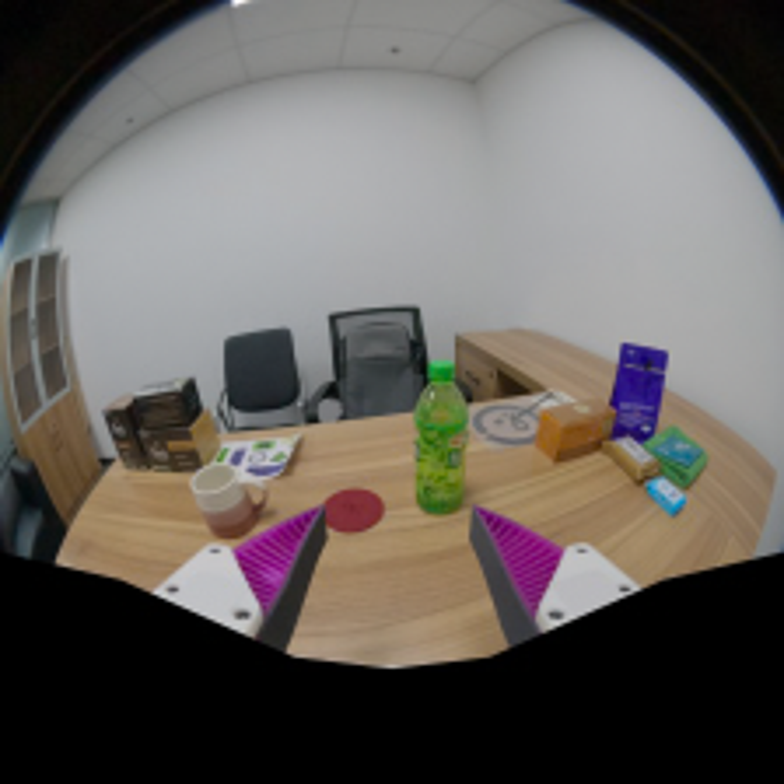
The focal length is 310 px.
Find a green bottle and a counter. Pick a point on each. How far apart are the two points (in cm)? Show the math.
Green bottle: at (442, 442), depth: about 34.7 cm
Counter: at (421, 579), depth: about 29.1 cm
Gap in the image plane: about 15.1 cm
Depth gap = 34.7 - 29.1 = 5.6 cm
Straight-line distance = sqrt(gap in the image plane^2 + depth gap^2) = sqrt(15.1^2 + 5.6^2) = 16.1 cm
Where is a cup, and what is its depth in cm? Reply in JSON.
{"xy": [225, 498], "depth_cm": 32.7}
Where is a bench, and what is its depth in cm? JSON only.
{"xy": [386, 589], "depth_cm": 27.9}
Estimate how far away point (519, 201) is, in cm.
129.3
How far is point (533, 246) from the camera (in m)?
1.300
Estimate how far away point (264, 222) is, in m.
1.402
